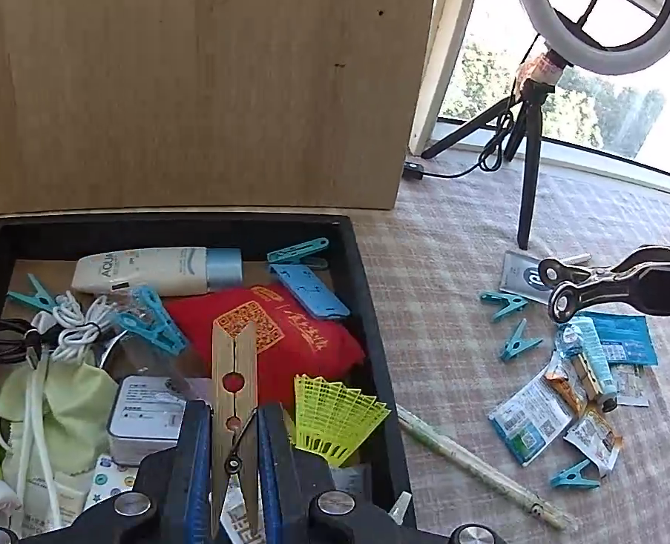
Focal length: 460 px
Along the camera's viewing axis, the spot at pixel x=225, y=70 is 35.9 cm out.
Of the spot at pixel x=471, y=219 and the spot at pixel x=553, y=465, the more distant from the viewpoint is the spot at pixel x=471, y=219.
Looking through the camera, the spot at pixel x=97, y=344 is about 29.0 cm away.
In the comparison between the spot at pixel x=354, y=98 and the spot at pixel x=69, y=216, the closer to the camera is the spot at pixel x=69, y=216.
